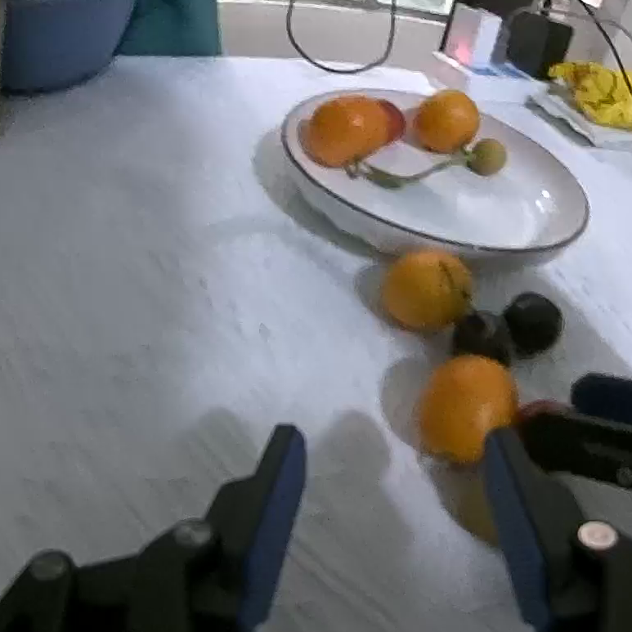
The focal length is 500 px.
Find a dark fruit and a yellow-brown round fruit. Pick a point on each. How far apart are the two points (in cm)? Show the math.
Dark fruit: at (531, 316), depth ≈ 20.4 cm
Yellow-brown round fruit: at (427, 287), depth ≈ 18.9 cm
Offset across the image ≈ 4.6 cm
Depth offset = 20.4 − 18.9 = 1.5 cm
Total distance = √(offset across the image² + depth offset²) = √(4.6² + 1.5²) = 4.8 cm
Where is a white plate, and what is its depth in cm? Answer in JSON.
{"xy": [517, 213], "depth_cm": 28.9}
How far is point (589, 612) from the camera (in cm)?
6.1
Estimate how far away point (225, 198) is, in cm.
24.0
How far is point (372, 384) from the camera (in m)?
0.183
